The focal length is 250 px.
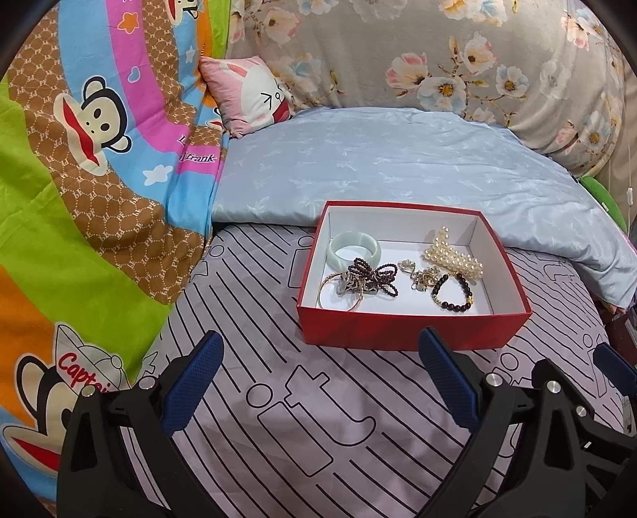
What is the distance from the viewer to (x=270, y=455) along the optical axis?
6.21 inches

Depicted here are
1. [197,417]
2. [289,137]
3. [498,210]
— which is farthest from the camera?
[289,137]

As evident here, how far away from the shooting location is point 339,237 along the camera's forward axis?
341 mm

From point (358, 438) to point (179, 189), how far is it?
481 mm

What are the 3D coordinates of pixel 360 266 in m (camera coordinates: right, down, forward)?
(0.049, 0.009, 0.287)

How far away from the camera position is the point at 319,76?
32.41 inches

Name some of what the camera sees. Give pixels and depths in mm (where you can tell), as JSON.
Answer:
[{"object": "gold bangle", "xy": [339, 293]}, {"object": "box", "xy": [414, 325], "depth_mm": 191}]

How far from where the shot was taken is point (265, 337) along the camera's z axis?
0.250 m

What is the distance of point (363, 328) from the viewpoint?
8.04 inches

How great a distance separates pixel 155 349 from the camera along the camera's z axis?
0.777 feet

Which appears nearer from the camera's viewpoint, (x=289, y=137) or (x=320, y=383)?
(x=320, y=383)

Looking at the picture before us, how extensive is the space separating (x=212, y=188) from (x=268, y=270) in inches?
8.96

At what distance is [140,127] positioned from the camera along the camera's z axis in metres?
0.366

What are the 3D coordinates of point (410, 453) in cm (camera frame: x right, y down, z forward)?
(7.9, 16.7, 15.0)

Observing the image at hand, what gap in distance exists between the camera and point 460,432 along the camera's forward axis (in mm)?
153

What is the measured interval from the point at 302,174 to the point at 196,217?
21.6 centimetres

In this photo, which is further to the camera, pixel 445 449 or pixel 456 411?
pixel 445 449

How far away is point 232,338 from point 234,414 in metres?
0.087
